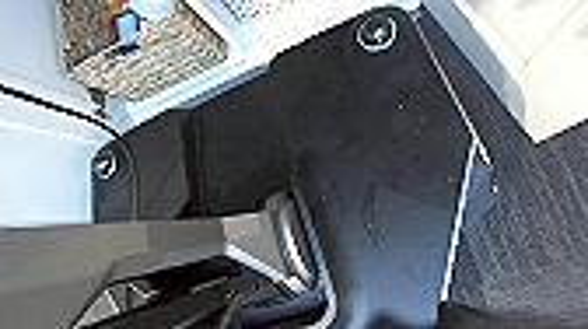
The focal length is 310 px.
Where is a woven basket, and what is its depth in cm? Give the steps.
Location: (183, 47)
Endpoints: (64, 50), (225, 50)
Apparent size = 225 - 64 = 161 px
Real size ≈ 36.7 cm
Depth = focal length · real size / apparent size = 310 · 36.7 / 161 = 70.7 cm
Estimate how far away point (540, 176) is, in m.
0.580
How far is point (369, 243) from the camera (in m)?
0.391
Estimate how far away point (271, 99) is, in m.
0.547
